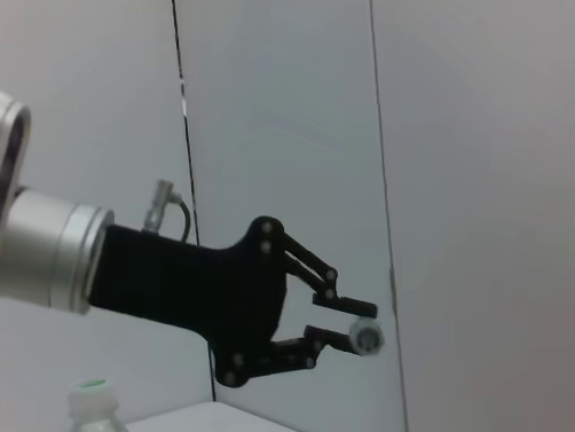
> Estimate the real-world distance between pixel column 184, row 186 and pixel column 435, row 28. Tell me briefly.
Best guess: 48.4cm.
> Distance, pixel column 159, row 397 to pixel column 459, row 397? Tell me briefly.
Close to 48.6cm.
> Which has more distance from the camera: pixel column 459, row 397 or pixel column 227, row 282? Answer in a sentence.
My answer is pixel column 459, row 397.
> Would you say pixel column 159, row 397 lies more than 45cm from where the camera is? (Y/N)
Y
